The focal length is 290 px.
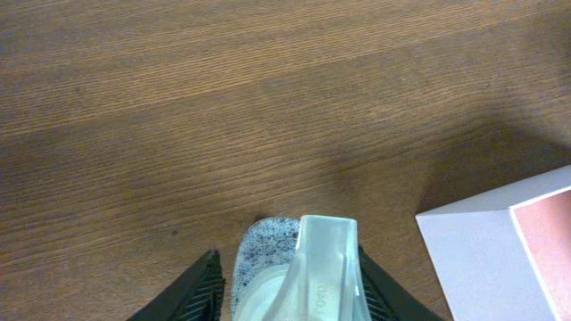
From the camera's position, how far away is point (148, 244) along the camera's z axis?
219 mm

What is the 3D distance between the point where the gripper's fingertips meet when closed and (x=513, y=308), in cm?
15.2

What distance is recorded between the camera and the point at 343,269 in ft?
0.267

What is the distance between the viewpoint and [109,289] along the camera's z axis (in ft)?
0.688

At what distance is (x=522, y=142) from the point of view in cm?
26.6

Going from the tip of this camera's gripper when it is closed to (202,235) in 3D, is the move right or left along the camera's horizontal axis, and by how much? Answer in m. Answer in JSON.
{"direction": "left", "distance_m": 0.063}

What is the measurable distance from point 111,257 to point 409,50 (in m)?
0.314

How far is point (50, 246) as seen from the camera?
0.699 ft

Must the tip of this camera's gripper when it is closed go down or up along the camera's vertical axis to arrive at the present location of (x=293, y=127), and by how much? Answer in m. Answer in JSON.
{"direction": "up", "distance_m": 0.062}

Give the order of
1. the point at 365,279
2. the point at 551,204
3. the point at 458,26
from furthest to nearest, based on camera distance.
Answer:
the point at 458,26 > the point at 551,204 > the point at 365,279

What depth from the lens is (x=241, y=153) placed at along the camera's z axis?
0.789ft

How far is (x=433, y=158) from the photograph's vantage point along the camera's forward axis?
25.4 cm

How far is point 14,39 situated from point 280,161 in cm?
25.2

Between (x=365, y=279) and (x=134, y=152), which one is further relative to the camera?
(x=134, y=152)

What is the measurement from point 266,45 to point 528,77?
0.851 feet

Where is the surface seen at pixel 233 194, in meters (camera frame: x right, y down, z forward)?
(-0.042, 0.027, 0.232)

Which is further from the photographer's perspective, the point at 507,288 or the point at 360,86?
the point at 360,86

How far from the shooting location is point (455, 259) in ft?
0.660

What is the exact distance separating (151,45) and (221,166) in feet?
0.419

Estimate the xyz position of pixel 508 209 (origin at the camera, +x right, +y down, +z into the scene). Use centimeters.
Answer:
(11.6, 2.6, 14.9)

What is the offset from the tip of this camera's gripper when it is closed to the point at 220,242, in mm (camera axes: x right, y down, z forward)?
(-50, 29, 128)

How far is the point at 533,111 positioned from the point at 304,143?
0.226 m

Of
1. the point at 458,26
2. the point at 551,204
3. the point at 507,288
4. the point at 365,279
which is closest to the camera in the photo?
the point at 365,279

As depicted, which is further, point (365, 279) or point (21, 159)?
point (21, 159)

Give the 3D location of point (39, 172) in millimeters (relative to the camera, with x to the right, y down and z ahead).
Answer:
(-193, 9, 224)

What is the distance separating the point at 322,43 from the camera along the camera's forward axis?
0.889 ft
